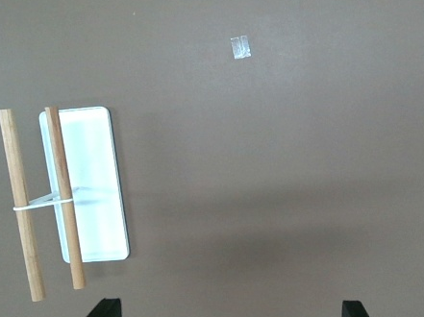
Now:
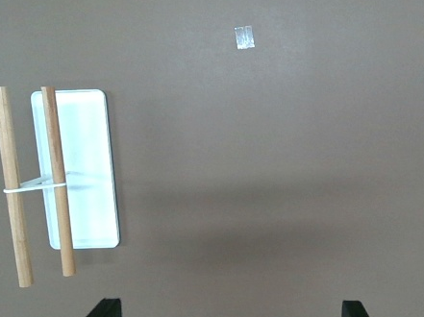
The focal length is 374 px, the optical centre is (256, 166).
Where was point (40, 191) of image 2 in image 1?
[51, 207]
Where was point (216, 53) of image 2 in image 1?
[214, 64]
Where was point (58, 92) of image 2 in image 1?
[61, 111]
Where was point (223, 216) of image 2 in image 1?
[229, 225]
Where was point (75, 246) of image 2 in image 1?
[85, 259]
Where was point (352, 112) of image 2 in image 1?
[352, 115]
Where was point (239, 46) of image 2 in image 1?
[236, 56]
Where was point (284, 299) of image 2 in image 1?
[294, 305]
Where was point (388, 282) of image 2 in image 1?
[400, 285]
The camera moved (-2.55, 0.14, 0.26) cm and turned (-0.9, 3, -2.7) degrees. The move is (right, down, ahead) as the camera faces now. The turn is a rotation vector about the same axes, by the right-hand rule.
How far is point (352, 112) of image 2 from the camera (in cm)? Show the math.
In image 1: (352, 115)
Lens distortion: small
With the camera's turn undone = (352, 115) rotated by (0.9, -3, 2.7) degrees = (334, 114)
Disparity in x = 334 − 352 = -18 px
Pixels from centre = 334 − 256 = 78 px
Depth = (focal length × move right − pixels from centre × move ahead) ÷ disparity = (374 × (-2.55) − 78 × 0.26) ÷ (-18) = (-953.7 − 20.28) ÷ (-18) = -973.98 ÷ (-18) = 54.1 cm
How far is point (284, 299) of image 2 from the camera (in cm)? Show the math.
In image 1: (294, 305)
Lens distortion: small
With the camera's turn undone = (294, 305) rotated by (0.9, -3, 2.7) degrees = (268, 299)
Disparity in x = 268 − 284 = -16 px
Pixels from centre = 268 − 256 = 12 px
Depth = (focal length × move right − pixels from centre × move ahead) ÷ disparity = (374 × (-2.55) − 12 × 0.26) ÷ (-16) = (-953.7 − 3.12) ÷ (-16) = -956.82 ÷ (-16) = 59.8 cm
